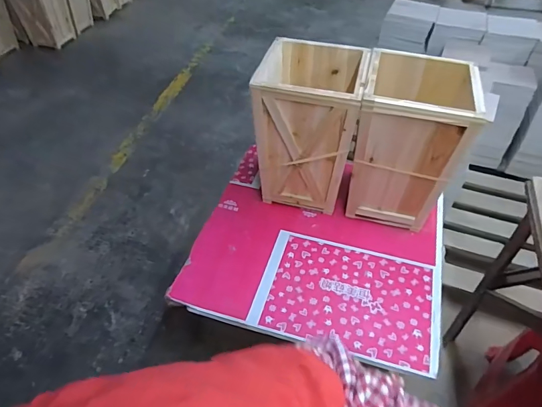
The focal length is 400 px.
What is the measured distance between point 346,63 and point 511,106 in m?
0.946

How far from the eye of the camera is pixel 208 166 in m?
1.919

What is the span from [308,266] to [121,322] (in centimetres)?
74.4

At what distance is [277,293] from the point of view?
93.8 cm

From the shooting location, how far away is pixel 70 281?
149.9 cm

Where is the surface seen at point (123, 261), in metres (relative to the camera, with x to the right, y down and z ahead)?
(-0.555, 0.220, 1.512)

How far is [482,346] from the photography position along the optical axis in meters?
1.308

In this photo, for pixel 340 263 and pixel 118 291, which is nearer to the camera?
pixel 340 263

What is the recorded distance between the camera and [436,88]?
98.4 cm

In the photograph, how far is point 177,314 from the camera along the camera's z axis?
145.0cm

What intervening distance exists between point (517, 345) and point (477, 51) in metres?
1.146

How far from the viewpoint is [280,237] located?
41.54 inches

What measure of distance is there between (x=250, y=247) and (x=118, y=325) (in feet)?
2.056

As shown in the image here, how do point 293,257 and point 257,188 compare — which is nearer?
point 293,257

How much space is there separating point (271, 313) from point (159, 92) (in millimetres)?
1850

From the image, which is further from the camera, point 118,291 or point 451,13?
point 451,13

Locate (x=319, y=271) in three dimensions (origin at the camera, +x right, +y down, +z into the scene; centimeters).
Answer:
(11.9, 16.9, 98.3)

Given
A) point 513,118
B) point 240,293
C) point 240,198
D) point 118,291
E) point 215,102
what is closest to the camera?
point 240,293

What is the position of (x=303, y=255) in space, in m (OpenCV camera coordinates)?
(0.082, 0.133, 1.015)

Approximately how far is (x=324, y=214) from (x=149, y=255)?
0.792 meters

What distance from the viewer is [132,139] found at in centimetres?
210.2

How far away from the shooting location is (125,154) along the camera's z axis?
6.627ft

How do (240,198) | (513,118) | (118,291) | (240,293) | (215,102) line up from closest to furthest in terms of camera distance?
(240,293), (240,198), (118,291), (513,118), (215,102)
